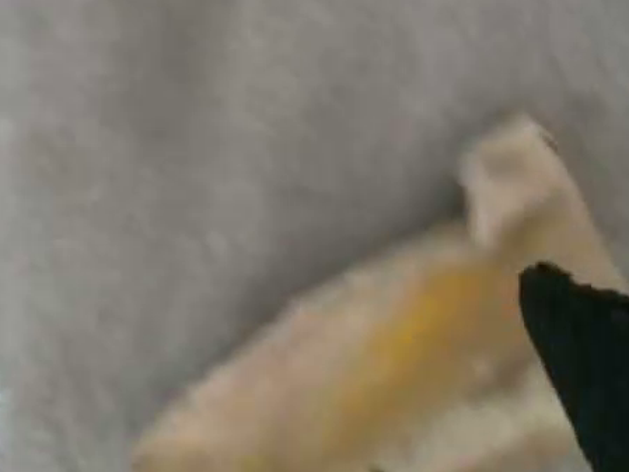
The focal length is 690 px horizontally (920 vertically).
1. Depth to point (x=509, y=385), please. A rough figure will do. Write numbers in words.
twenty-four centimetres
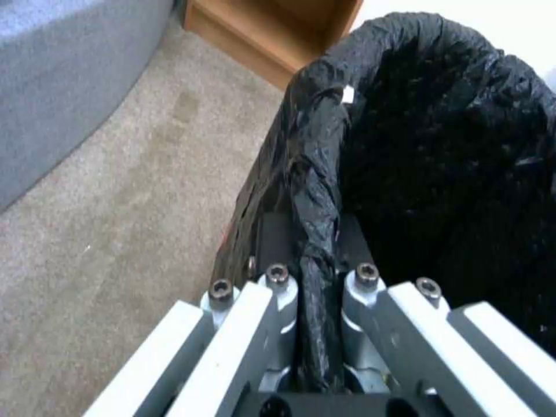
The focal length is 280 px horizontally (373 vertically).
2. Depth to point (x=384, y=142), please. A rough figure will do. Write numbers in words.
nineteen centimetres
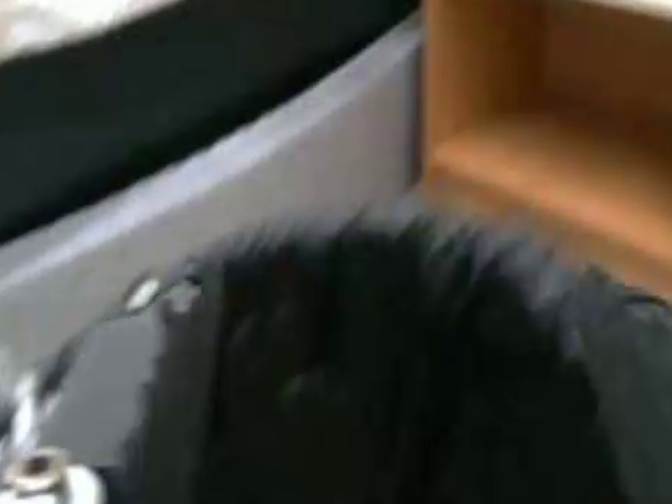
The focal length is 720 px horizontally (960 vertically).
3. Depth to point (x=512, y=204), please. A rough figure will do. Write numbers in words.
one hundred centimetres
